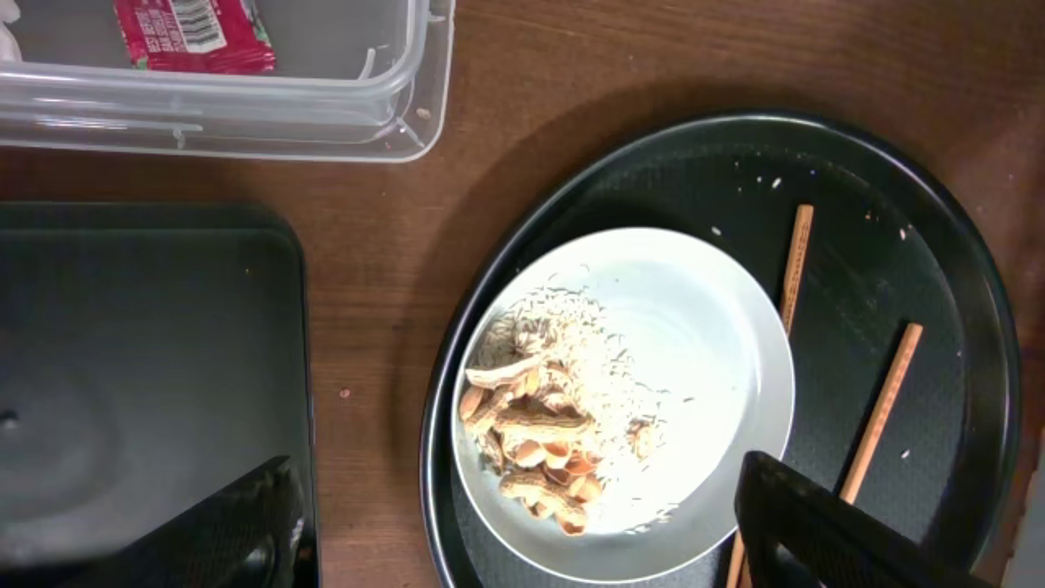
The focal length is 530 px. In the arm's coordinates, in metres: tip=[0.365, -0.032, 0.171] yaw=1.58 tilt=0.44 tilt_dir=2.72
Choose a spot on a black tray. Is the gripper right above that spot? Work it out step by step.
Black tray: pixel (898, 263)
Where the gripper would land: (456, 346)
Gap right in the picture ≈ 0.267 m
Gap up in the picture ≈ 0.043 m
Picture right, in the arm's axes = (cos(yaw), sin(yaw)) = (cos(1.58), sin(1.58)) = (-0.009, 1.000)
Picture up, in the arm's axes = (-sin(yaw), cos(yaw)) = (-1.000, -0.009)
Move = gap right * picture right + gap up * picture up = 0.267 * (-0.009, 1.000) + 0.043 * (-1.000, -0.009) = (-0.045, 0.267) m
Target = tip + move = (0.365, -0.032) + (-0.045, 0.267) = (0.320, 0.235) m
Length of the move = sqrt((-0.045)^2 + 0.267^2) = 0.271 m
Lined up (within 0.02 m)? 0.271 >= 0.02, so no
